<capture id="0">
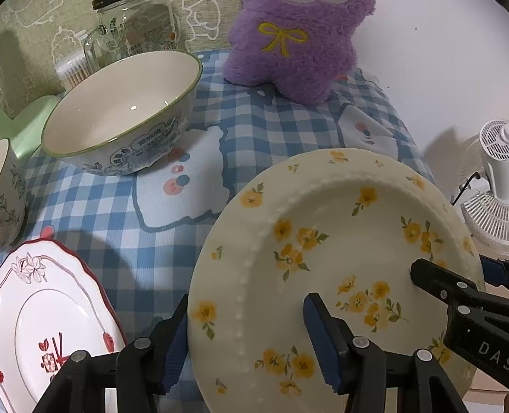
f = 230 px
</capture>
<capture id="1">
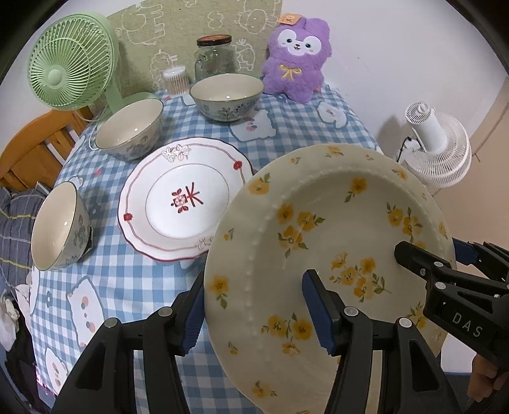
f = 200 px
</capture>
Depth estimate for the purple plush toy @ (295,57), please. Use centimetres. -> ~28.2 cm
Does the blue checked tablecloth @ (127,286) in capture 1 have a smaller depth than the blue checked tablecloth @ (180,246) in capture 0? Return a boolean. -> False
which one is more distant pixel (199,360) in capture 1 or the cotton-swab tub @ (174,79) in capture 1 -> The cotton-swab tub @ (174,79) in capture 1
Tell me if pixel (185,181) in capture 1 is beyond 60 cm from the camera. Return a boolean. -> False
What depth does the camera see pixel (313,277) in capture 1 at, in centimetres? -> ~10.6 cm
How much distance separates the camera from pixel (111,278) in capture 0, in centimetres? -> ~13.2 cm
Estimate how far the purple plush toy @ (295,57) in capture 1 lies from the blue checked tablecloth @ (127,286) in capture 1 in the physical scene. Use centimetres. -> ~48.1 cm
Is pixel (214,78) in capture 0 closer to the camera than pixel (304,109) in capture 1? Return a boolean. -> True
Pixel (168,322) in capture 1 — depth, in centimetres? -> ~6.8 cm
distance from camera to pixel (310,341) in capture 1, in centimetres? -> ~10.9 cm
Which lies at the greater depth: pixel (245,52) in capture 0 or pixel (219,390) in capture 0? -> Pixel (245,52) in capture 0
